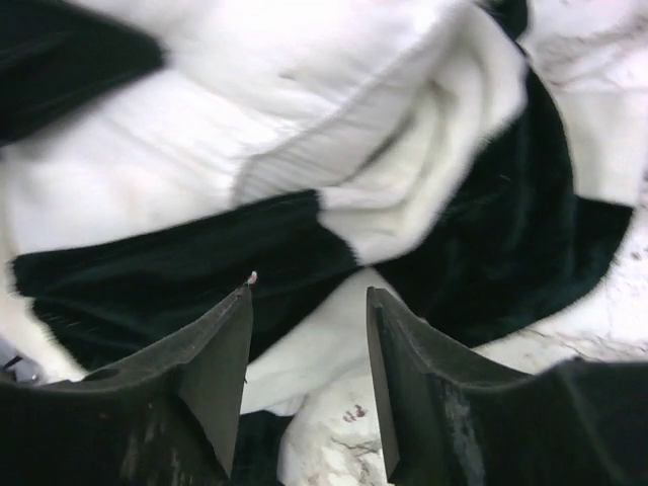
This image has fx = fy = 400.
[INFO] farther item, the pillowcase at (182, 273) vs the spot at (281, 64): pillowcase at (182, 273)
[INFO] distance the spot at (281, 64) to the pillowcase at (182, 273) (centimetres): 10.6
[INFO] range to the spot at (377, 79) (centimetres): 16.2
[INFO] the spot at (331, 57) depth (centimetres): 15.6
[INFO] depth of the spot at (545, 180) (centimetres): 20.2
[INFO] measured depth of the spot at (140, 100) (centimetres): 17.5
